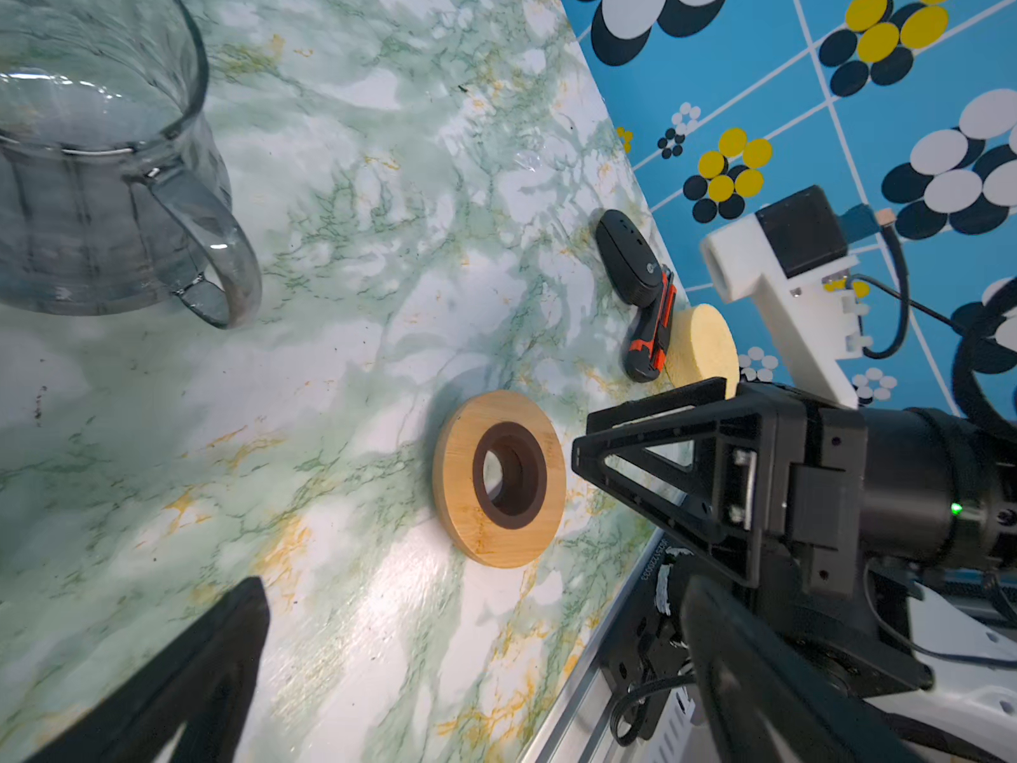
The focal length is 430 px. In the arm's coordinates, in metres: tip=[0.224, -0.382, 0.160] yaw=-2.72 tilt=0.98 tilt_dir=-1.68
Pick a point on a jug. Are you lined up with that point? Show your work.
Jug: pixel (37, 160)
Where the gripper would land, going straight down: (283, 555)
Error right in the picture ≈ -0.099 m
Error up in the picture ≈ 0.099 m
Picture right, in the arm's axes = (cos(yaw), sin(yaw)) = (cos(-2.72), sin(-2.72)) = (-0.912, -0.409)
Picture up, in the arm's axes = (-sin(yaw), cos(yaw)) = (0.409, -0.912)
Move = error right × picture right + error up × picture up = -0.099 × (-0.912, -0.409) + 0.099 × (0.409, -0.912) = (0.131, -0.050) m
Goal = tip + move = (0.224, -0.382) + (0.131, -0.050) = (0.355, -0.432) m
Distance to move = √(0.131² + (-0.050)²) = 0.140 m
Lined up (within 0.02 m)? 0.140 ≥ 0.02, so no
